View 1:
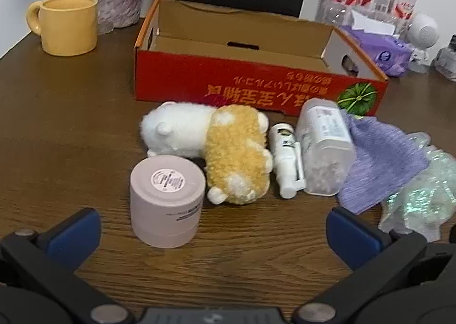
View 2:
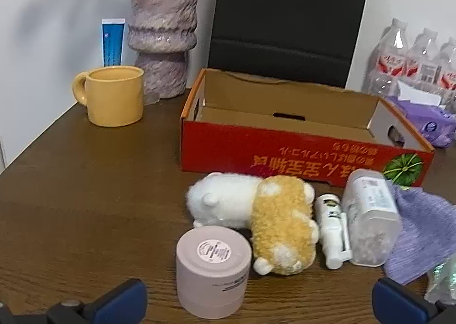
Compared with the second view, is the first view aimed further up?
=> no
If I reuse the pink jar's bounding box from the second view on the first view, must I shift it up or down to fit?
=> up
